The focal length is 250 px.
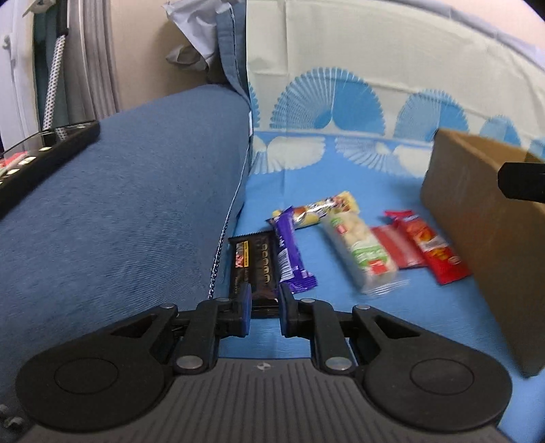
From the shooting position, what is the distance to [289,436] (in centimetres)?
3.6

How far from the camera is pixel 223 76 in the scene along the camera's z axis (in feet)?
1.79

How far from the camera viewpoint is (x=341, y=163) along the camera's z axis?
509mm

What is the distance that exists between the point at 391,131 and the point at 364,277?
18.88 inches

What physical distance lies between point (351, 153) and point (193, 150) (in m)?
0.43

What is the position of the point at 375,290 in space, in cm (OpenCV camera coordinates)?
(10.8, 6.2, 22.6)

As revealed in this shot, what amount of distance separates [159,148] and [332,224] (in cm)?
20.7

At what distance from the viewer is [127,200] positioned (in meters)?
0.12

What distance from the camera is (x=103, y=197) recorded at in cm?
11.1

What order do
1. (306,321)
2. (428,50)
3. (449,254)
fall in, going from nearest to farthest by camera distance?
(306,321) → (449,254) → (428,50)

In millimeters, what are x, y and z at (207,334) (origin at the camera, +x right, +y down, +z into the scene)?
(-18, 33, 73)

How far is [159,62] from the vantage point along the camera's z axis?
64.7 cm

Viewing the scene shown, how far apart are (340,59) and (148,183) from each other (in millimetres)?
559

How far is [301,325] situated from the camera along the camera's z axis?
98 mm

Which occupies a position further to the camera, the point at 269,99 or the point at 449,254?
the point at 269,99

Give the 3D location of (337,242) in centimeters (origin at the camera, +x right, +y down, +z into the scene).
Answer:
(8.1, 1.7, 28.0)

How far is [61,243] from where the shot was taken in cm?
8.1

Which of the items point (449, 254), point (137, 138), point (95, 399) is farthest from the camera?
point (449, 254)

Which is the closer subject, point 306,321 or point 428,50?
point 306,321

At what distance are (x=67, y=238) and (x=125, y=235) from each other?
0.099ft

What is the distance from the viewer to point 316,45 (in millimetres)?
472

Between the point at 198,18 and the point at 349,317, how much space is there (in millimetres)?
729

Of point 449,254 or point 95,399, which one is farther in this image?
point 449,254
